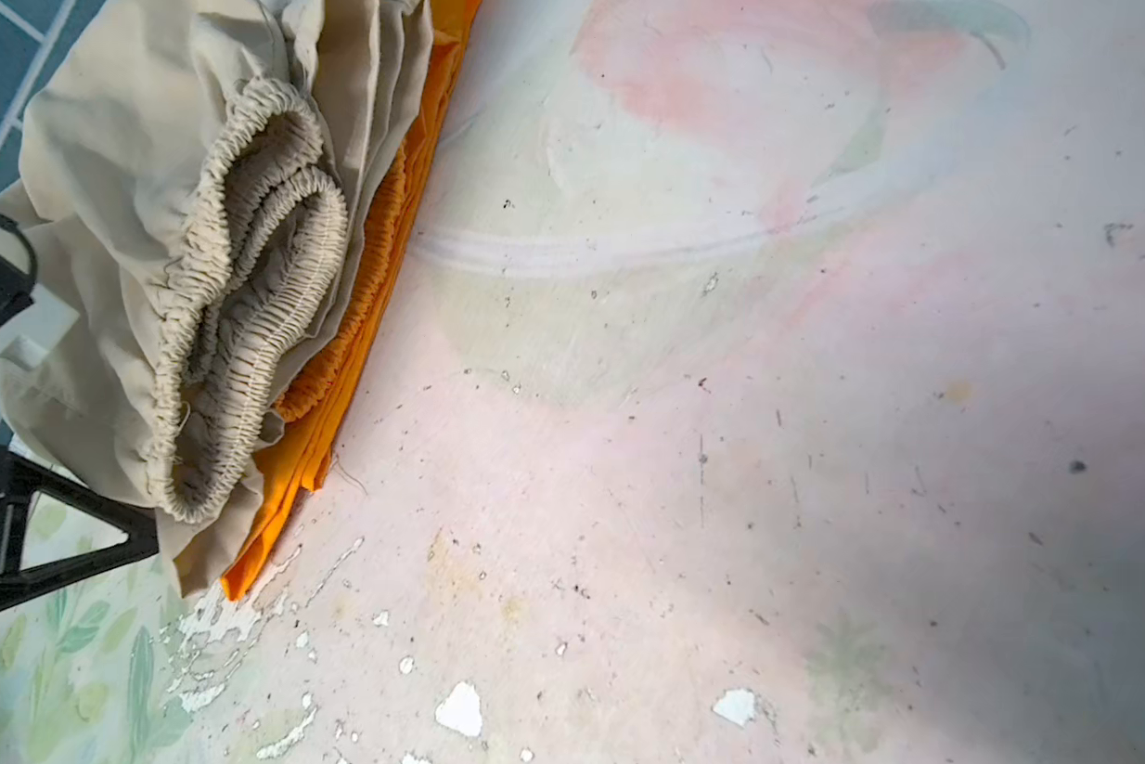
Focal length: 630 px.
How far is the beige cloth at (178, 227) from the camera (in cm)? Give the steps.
Physical span ≈ 22.1 cm
Endpoints: (88, 484), (258, 2)
Span in the image = √((258 − 88)² + (484 − 2)²) = 511 px
Depth = focal length × physical span / span in the image = 630 × 22.1 / 511 = 27.2 cm
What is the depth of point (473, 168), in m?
0.319
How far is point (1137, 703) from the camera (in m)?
0.145
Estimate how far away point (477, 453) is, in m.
0.267
